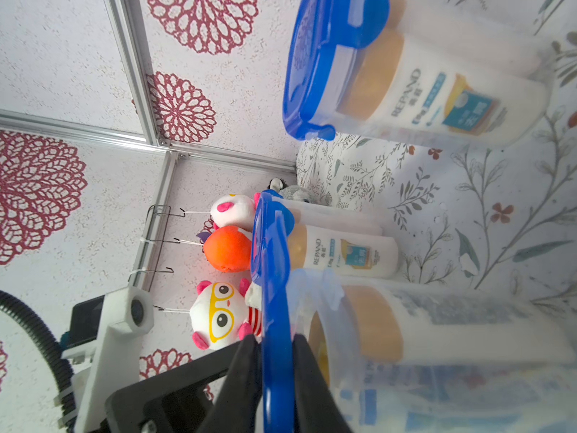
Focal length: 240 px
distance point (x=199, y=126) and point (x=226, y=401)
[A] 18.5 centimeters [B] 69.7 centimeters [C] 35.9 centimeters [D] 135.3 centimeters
[B] 69.7 centimeters
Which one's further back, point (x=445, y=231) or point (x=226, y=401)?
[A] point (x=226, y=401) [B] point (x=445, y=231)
[B] point (x=445, y=231)
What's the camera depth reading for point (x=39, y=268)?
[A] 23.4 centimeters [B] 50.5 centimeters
[B] 50.5 centimeters
